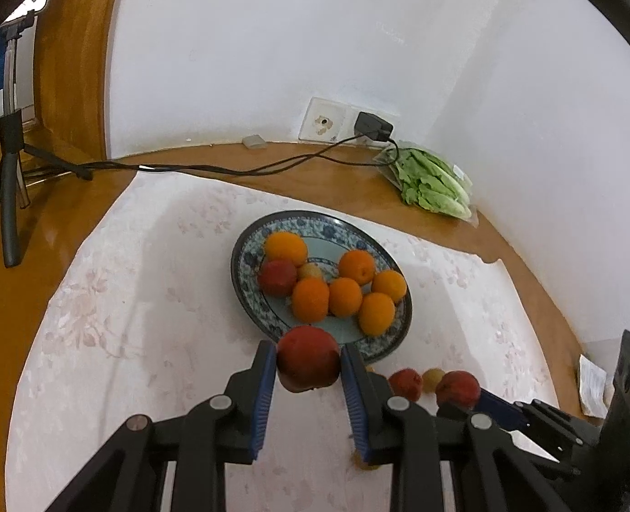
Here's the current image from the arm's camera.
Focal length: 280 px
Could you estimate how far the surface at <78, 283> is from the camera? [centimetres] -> About 17.1 centimetres.
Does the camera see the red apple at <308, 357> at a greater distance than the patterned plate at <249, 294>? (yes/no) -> No.
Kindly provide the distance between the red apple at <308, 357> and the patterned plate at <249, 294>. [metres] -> About 0.112 metres.
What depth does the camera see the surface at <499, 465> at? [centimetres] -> About 4.7 centimetres.
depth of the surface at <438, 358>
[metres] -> About 0.253 metres.
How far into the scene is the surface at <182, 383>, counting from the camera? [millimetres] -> About 160 millimetres.
